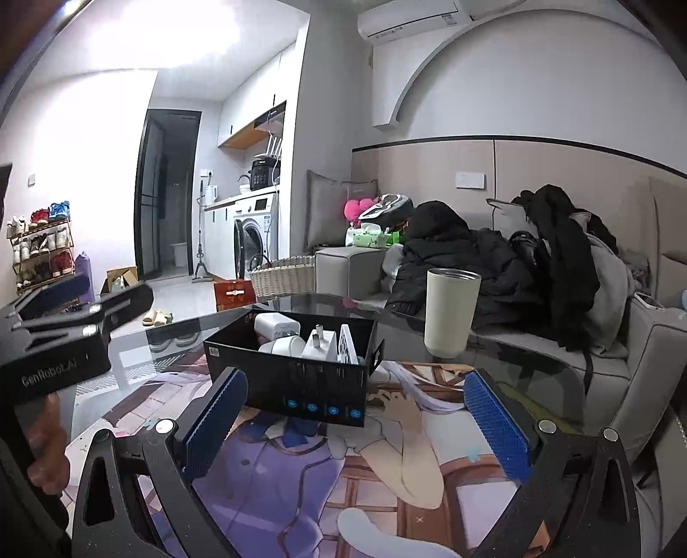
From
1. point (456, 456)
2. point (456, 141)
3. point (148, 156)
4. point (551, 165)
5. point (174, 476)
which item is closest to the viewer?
point (174, 476)

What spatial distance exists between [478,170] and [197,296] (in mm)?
2418

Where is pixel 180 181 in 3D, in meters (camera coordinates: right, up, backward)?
(-2.196, 1.459, -2.534)

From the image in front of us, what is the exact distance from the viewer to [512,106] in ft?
3.218

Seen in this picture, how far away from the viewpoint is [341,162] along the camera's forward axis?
1682 millimetres

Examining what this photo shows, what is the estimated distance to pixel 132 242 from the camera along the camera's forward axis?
1705 millimetres

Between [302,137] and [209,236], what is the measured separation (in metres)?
1.816

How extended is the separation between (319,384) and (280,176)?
1.667 m

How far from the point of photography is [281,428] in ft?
0.748

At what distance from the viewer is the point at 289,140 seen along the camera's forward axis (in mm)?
1384

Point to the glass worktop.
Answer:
(536,368)

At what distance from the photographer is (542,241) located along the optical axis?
68.5cm

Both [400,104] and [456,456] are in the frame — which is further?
[400,104]

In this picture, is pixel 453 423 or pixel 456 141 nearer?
pixel 453 423

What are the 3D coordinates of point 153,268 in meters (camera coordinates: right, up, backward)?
(-2.559, 0.373, -2.604)

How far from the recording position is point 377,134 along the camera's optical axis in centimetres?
160.4

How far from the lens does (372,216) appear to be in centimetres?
134.4

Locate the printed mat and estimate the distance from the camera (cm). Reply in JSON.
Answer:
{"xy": [300, 472], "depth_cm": 17.8}

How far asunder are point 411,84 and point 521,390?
1.857 meters

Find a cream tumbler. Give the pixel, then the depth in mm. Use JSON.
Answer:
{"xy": [451, 313], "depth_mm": 359}
